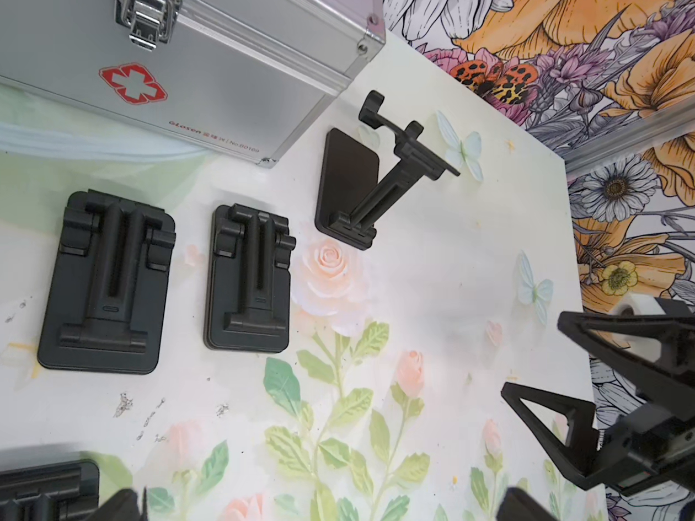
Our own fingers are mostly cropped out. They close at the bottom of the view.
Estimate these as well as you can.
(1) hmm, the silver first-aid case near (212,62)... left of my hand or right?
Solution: Left, that's it.
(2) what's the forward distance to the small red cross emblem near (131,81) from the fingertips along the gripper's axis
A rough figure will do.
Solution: The small red cross emblem near (131,81): 22 cm.
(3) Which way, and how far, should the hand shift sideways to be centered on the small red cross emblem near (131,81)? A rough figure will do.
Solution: Best guess: 13 cm left.
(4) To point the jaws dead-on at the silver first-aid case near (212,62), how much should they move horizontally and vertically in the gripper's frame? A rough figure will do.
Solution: Move the gripper 7 cm left and 11 cm up.
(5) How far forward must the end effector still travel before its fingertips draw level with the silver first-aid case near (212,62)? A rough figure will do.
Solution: 21 cm or so.
